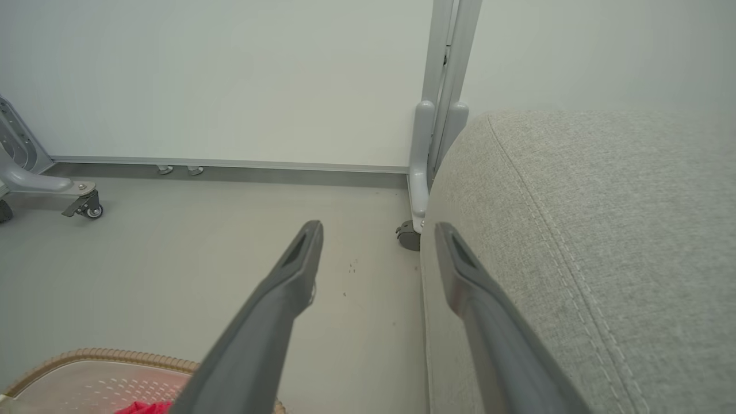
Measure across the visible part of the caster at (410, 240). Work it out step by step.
Actual size ≈ 6.1 cm
Opposite edges: (402, 224), (415, 250)
Apparent size = √((415 − 402)² + (250 − 224)²) = 29 px
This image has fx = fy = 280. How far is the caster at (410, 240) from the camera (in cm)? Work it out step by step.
Depth = focal length × actual size / apparent size = 280 × 6.1 / 29 = 58.9 cm
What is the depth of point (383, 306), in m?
0.484
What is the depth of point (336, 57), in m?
0.525
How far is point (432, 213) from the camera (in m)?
0.372
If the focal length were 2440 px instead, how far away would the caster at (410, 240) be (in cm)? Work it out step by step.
Depth = focal length × actual size / apparent size = 2440 × 6.1 / 29 = 513.2 cm
